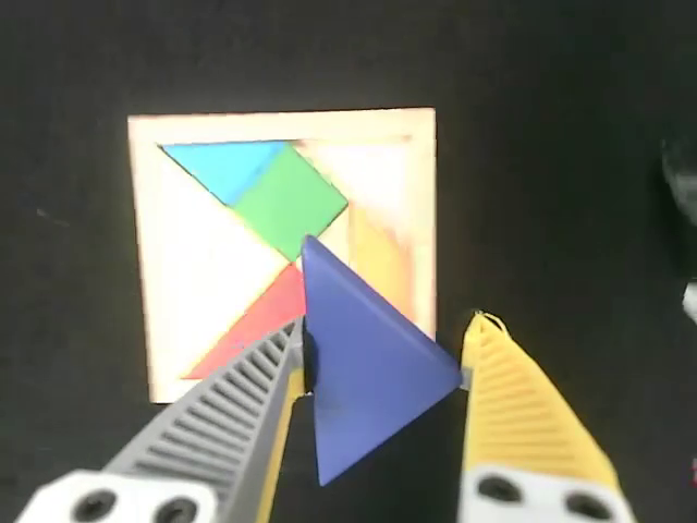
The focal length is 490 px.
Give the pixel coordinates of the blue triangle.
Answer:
(365, 381)

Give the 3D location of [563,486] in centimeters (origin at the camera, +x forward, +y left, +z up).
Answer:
(7.3, -3.3, -3.4)

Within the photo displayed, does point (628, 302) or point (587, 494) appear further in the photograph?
point (628, 302)

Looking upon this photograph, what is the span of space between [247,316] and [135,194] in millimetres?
67

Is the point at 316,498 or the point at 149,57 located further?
the point at 316,498

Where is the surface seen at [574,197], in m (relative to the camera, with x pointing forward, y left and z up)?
(0.213, -0.102, 0.025)

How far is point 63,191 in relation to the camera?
0.654 ft

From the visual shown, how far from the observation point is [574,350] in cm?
22.7

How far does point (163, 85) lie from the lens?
0.640 feet

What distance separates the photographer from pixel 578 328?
225 millimetres

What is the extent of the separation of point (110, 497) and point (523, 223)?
188 mm

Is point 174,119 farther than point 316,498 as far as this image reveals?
No

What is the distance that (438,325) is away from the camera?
0.220 metres

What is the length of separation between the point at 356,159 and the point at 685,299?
0.163 meters

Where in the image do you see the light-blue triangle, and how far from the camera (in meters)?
[223, 166], 0.199 meters

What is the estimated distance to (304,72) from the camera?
0.197 m

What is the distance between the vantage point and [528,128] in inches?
8.12

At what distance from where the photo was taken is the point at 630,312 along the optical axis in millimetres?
225

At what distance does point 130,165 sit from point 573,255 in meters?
0.191
